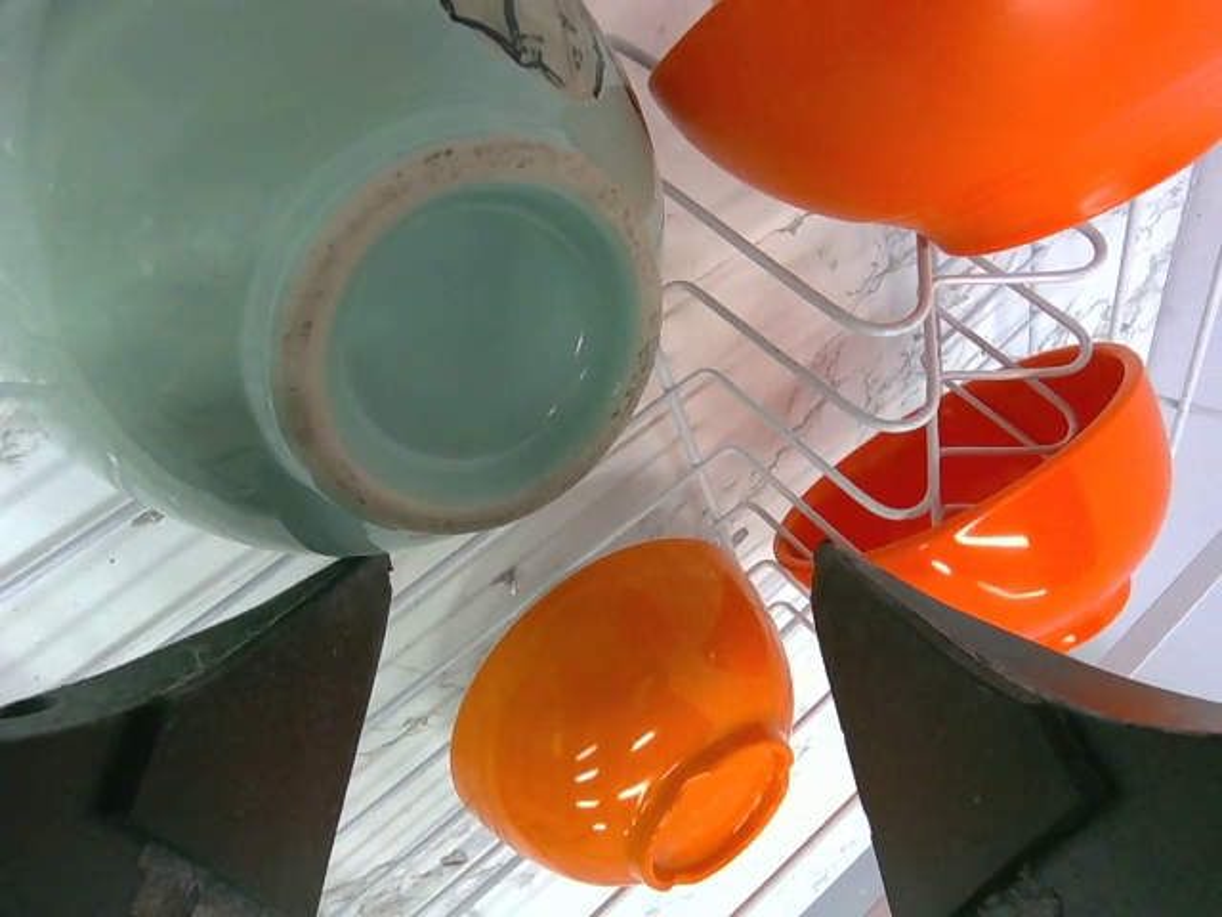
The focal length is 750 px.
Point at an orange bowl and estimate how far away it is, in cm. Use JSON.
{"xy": [621, 753], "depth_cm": 19.4}
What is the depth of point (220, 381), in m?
0.085
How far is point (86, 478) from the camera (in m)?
0.156
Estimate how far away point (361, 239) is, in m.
0.080
